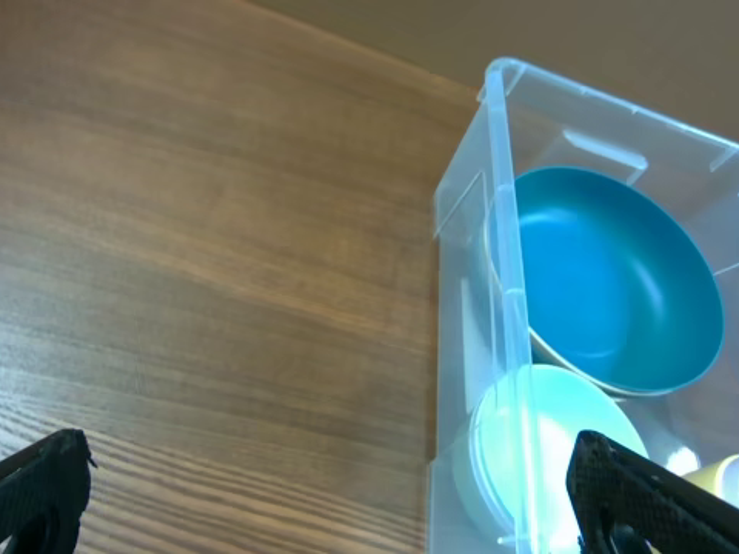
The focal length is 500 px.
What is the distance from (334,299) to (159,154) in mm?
194

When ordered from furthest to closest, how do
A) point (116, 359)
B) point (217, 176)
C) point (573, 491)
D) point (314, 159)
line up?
point (314, 159) > point (217, 176) > point (116, 359) > point (573, 491)

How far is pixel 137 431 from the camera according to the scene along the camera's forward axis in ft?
0.970

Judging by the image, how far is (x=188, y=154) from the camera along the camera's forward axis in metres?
0.422

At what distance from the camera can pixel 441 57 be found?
603 millimetres

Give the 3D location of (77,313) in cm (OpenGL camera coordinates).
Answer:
(-19.6, -2.4, -32.0)

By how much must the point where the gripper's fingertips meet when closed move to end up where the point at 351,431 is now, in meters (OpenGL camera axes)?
(-0.005, -0.072, -0.248)

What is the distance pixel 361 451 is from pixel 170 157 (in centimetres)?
28.5

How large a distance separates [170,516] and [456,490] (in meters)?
0.180

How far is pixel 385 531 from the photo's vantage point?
31.6 centimetres

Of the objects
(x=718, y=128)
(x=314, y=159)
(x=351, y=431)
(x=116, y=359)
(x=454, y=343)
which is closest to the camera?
(x=116, y=359)

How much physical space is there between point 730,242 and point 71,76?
60.2cm

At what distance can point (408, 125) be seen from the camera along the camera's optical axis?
0.541 m

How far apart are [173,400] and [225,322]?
0.217 ft

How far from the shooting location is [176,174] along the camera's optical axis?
407 mm

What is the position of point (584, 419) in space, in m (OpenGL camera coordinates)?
(0.137, -0.091, -0.329)

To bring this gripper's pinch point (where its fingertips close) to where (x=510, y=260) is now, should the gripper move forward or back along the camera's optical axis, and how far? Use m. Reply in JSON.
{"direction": "forward", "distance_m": 0.193}

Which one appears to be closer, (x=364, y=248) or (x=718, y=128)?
(x=364, y=248)

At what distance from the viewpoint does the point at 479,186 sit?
0.381 m

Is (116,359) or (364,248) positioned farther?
(364,248)

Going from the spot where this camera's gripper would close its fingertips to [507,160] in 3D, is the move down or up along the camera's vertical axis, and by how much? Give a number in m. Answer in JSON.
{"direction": "up", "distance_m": 0.111}

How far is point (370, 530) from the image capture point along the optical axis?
12.34 inches

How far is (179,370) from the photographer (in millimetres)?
324

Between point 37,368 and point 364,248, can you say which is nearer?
point 37,368

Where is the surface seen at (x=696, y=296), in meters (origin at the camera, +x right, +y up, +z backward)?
(0.265, -0.016, -0.424)

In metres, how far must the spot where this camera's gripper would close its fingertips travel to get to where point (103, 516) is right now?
0.244

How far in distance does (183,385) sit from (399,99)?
39.4 cm
